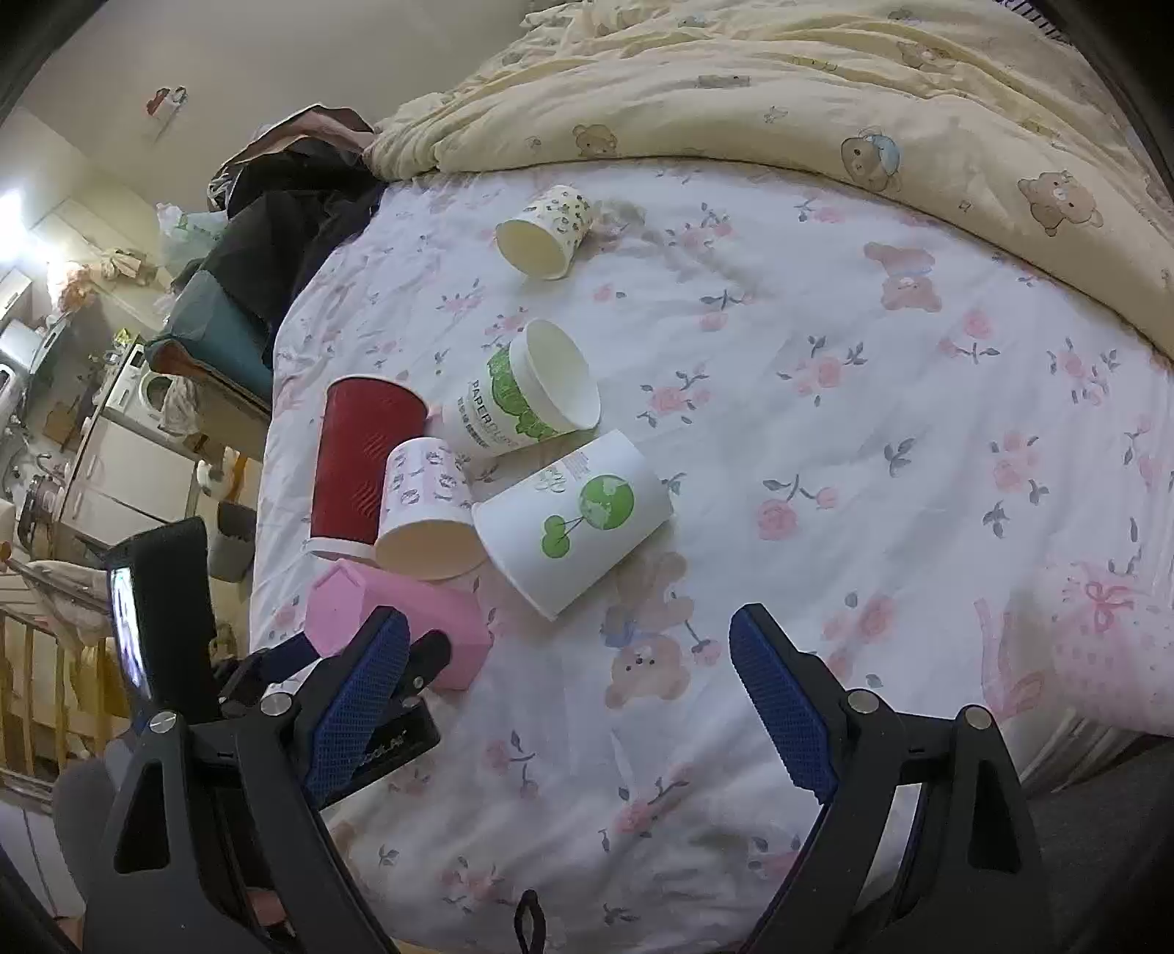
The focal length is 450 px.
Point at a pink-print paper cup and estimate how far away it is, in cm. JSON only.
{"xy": [425, 514], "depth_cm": 23.7}
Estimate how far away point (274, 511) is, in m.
0.39
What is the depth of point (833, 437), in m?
0.21
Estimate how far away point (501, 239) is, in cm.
34.6
